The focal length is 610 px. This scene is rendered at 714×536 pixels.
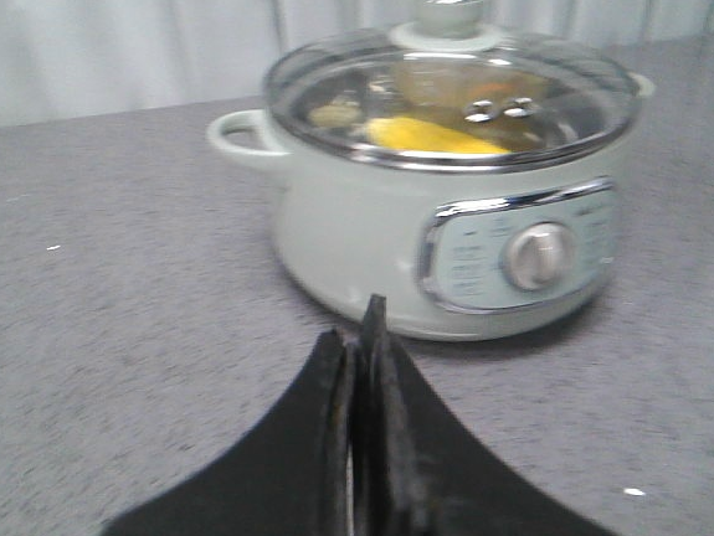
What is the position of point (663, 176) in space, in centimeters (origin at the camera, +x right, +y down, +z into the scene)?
(28.1, -8.4, 55.5)

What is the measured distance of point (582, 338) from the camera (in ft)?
1.28

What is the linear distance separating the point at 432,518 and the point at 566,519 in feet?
0.04

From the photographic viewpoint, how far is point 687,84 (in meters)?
0.73

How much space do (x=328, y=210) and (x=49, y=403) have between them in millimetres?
198

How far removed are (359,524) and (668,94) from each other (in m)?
0.75

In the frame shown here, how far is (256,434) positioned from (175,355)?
1.066 feet

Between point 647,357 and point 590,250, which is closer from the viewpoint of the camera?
point 590,250

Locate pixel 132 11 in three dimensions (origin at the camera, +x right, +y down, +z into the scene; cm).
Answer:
(-24.5, -28.0, 66.0)

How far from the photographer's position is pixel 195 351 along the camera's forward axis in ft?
1.29

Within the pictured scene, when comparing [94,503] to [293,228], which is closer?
[94,503]

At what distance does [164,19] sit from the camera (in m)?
0.67

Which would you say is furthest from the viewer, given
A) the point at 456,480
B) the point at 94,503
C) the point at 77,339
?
the point at 77,339

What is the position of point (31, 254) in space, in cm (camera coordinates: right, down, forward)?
(-25.6, -1.1, 48.6)

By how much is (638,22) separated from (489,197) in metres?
0.74

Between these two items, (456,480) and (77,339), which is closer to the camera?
(456,480)

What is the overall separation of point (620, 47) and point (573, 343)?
2.101 ft

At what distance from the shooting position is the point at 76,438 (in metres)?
0.34

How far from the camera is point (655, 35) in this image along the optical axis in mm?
895

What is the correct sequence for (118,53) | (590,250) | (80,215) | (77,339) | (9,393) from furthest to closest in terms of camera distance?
(118,53) > (80,215) > (77,339) > (9,393) > (590,250)

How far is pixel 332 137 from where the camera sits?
32.0 centimetres

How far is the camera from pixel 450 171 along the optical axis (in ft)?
0.98

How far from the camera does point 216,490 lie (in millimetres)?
66
